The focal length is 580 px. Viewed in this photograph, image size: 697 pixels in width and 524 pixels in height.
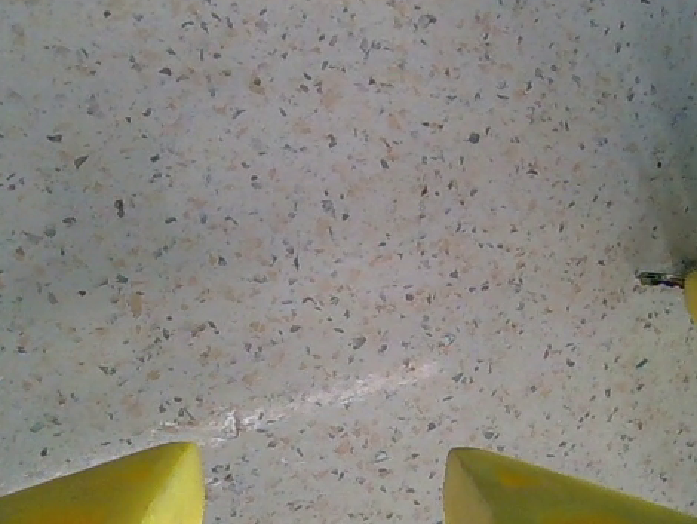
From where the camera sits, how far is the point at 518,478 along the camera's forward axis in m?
0.08

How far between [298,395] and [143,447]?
0.04 metres

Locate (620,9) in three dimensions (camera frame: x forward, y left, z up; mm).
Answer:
(191, -88, 81)

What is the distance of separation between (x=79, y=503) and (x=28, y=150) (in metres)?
0.09

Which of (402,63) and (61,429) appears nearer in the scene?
(61,429)

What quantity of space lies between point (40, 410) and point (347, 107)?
0.370 feet

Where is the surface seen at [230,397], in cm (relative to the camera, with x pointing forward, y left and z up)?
(15.9, 3.3, -3.8)

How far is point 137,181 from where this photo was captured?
0.14m

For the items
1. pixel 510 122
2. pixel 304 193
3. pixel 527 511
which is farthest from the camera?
pixel 510 122

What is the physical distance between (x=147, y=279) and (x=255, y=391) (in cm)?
4.4

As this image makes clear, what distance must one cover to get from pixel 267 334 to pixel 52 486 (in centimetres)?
9.0

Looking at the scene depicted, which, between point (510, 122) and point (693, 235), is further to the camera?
point (693, 235)

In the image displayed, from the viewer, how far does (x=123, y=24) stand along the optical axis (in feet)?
0.44

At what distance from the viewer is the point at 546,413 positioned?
0.669 ft

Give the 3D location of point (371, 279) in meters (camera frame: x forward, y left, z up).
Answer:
(0.170, -0.007, -0.005)

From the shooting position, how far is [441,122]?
0.17m

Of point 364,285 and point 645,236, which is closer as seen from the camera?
point 364,285

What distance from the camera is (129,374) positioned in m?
0.15

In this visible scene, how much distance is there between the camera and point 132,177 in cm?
14.1

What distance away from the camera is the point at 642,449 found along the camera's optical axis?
0.23m

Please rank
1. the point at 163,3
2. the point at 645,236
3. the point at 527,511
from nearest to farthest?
the point at 527,511 < the point at 163,3 < the point at 645,236

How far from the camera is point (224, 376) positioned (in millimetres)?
157

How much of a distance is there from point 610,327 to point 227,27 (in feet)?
0.53
